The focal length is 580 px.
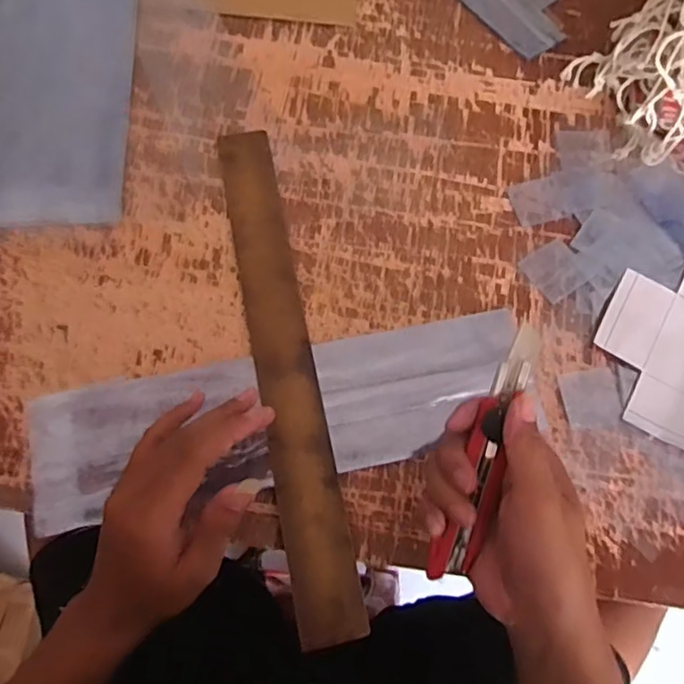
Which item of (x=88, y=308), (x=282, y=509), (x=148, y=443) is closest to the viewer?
(x=148, y=443)

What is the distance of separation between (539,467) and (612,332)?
196 mm

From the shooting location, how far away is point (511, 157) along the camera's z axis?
1.833ft

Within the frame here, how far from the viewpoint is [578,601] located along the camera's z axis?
325 millimetres

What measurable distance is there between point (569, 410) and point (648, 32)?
356mm

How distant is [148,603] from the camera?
359 mm

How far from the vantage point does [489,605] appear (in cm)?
36.0

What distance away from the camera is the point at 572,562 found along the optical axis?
0.326 meters

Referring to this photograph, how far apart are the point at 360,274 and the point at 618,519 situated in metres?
0.282

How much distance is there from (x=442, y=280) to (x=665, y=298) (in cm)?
18.8

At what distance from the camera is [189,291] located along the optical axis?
1.636 feet

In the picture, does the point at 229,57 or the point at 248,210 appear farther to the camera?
the point at 229,57

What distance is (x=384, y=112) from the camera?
57.2 cm

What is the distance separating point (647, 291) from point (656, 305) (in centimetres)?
1.3

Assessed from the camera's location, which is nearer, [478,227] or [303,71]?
[478,227]

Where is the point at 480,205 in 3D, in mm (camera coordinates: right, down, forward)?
(128, -126, 538)

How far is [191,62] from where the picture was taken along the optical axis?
0.582 meters

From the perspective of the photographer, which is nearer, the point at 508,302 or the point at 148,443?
the point at 148,443

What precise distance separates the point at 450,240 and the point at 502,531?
27.1 cm

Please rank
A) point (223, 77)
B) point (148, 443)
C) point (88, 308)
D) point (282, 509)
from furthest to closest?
point (223, 77) → point (88, 308) → point (282, 509) → point (148, 443)

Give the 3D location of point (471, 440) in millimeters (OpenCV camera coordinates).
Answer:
(84, 64, 376)

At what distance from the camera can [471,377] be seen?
46.6cm

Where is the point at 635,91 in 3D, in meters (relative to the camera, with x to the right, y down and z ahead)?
(0.278, -0.237, 0.553)
